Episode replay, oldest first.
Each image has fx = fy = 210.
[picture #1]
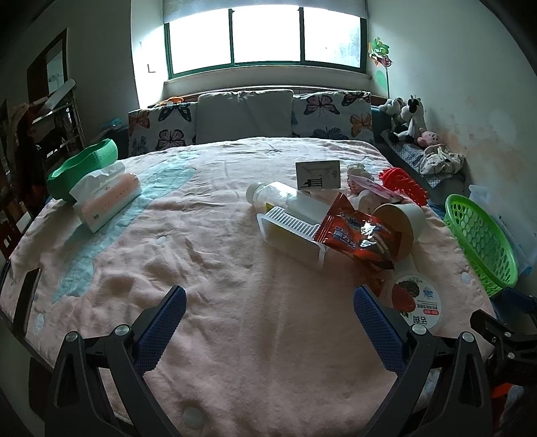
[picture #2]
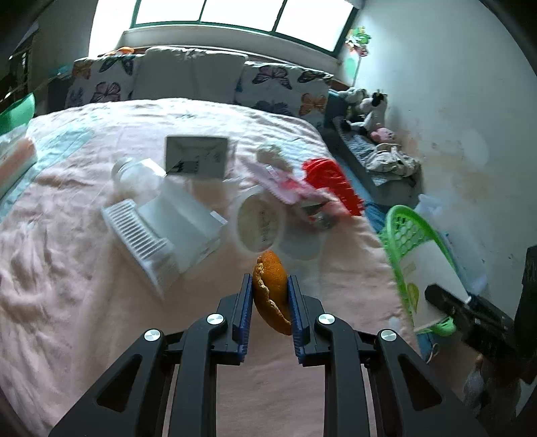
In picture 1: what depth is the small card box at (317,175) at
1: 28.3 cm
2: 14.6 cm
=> 1: 28.3 cm
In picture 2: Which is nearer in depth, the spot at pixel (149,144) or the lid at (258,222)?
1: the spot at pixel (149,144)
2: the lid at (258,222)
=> 2: the lid at (258,222)
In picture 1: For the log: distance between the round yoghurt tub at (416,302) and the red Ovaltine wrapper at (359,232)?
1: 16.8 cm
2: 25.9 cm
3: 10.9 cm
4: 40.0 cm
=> 3: 10.9 cm
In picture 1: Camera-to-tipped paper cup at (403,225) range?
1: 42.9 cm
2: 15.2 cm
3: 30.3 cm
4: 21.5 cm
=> 4: 21.5 cm
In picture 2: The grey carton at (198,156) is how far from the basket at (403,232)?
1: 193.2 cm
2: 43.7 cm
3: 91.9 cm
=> 2: 43.7 cm
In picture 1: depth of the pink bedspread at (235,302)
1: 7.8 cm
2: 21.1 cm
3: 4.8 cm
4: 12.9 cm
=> 2: 21.1 cm
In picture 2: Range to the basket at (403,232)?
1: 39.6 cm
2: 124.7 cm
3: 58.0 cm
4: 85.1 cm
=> 1: 39.6 cm
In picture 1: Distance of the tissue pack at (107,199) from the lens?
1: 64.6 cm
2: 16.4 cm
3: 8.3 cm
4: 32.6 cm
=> 4: 32.6 cm
